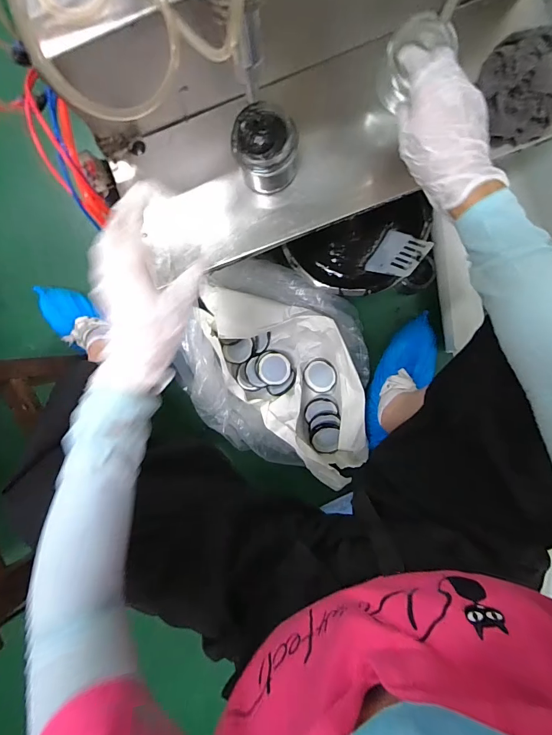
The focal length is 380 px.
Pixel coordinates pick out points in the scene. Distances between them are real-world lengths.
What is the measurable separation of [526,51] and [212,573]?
64.4cm

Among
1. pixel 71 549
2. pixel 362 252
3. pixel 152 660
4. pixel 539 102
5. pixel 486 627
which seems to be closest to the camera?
pixel 486 627

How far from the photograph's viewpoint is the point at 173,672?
573 millimetres

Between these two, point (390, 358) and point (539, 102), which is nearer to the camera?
point (539, 102)

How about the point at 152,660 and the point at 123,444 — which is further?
the point at 152,660

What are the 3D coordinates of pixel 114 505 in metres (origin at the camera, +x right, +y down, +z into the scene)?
(-0.129, 0.110, 0.302)

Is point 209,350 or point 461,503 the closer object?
point 461,503

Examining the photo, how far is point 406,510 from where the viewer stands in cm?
46.8

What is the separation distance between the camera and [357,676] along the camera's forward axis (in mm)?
220

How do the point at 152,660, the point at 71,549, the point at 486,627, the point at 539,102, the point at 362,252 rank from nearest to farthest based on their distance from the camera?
1. the point at 486,627
2. the point at 71,549
3. the point at 539,102
4. the point at 152,660
5. the point at 362,252

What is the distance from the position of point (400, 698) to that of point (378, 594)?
90mm

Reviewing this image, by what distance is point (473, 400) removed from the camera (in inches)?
16.51

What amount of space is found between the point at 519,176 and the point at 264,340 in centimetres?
52.4

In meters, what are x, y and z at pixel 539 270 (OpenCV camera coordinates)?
(0.210, -0.077, 0.302)

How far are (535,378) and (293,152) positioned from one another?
31.1 cm

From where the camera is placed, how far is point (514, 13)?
438mm

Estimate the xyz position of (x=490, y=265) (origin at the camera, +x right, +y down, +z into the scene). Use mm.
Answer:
(177, -84, 312)

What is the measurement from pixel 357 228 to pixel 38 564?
26.60 inches

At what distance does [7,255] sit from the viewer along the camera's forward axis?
2.784ft

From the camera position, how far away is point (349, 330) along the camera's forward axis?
71.2 centimetres

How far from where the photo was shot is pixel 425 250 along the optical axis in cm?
65.0

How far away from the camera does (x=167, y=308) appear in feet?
0.975

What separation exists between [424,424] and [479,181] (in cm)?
27.6
